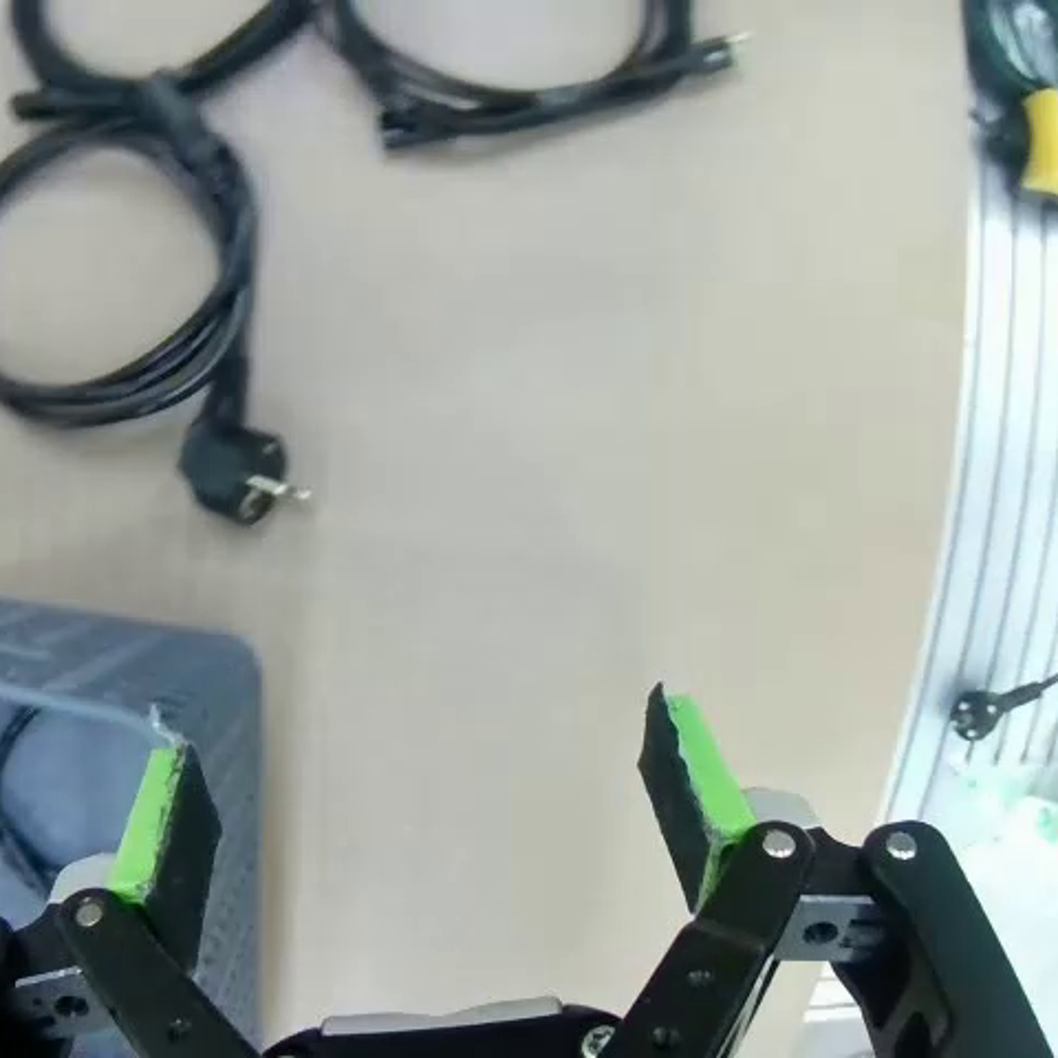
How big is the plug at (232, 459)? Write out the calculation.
Physical size: about 4.5 cm
Opposite edges: (209, 418), (264, 516)
Apparent size = sqrt((264 - 209)^2 + (516 - 418)^2) = 112 px
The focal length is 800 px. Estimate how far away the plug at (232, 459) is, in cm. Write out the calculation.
Depth = focal length * physical size / apparent size = 800 * 4.5 / 112 = 32.1 cm
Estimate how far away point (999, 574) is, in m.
0.464
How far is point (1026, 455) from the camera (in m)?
0.452
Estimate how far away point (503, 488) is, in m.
0.325
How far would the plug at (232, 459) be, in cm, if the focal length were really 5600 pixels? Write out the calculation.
Depth = focal length * physical size / apparent size = 5600 * 4.5 / 112 = 225.0 cm
